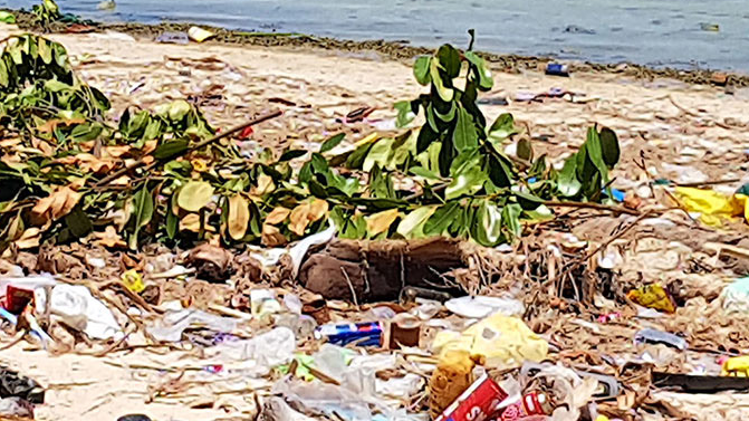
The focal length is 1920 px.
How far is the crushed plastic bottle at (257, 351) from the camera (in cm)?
434.0
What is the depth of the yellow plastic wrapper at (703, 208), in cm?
555.1
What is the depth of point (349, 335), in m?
4.44
